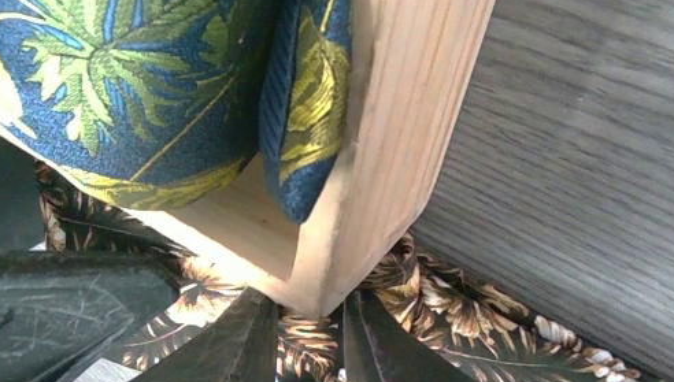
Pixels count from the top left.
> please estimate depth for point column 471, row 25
4.1 inches
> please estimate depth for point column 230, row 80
3.0 inches
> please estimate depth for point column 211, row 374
3.3 inches
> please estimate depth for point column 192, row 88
2.8 inches
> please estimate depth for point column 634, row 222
4.5 inches
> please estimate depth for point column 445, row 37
3.7 inches
